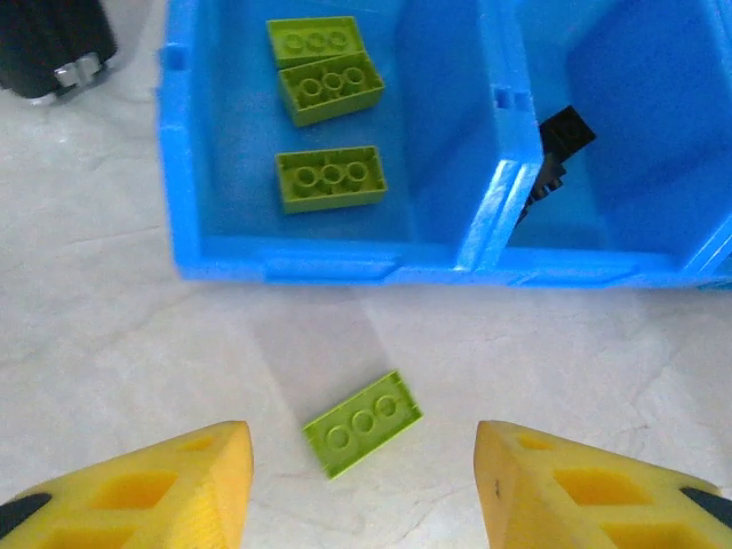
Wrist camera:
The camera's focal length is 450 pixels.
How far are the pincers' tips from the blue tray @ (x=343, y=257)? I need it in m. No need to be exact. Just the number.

0.15

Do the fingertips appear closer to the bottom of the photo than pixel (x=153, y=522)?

no

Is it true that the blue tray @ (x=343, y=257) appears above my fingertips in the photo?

yes

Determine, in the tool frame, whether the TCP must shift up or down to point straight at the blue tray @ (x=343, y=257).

down

